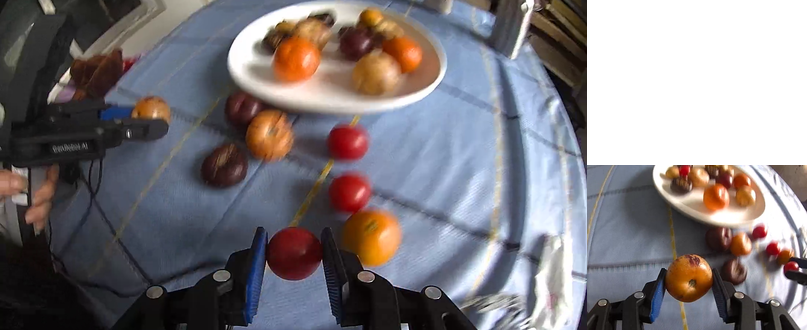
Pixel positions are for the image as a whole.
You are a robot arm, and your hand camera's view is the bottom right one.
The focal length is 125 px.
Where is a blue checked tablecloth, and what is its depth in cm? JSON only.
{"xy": [609, 229], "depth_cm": 18.4}
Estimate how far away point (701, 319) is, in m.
0.15
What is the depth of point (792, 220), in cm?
27.4
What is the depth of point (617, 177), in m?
0.25
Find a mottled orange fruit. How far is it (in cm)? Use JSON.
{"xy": [688, 278], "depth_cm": 9.9}
